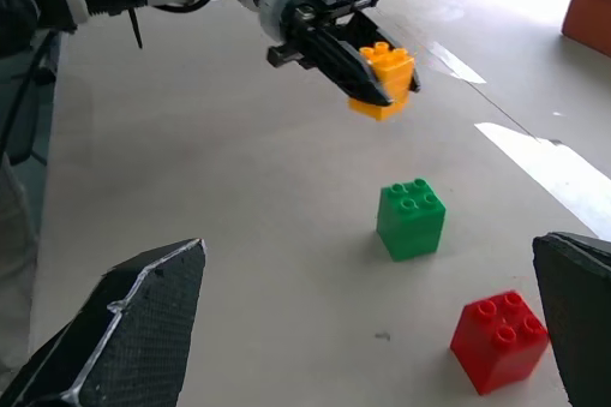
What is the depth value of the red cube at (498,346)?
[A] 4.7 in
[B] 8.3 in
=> B
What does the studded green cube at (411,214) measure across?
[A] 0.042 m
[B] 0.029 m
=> A
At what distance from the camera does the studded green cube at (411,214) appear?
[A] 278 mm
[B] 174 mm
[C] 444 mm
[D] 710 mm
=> A
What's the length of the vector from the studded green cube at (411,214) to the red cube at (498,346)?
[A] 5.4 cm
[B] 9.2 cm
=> B
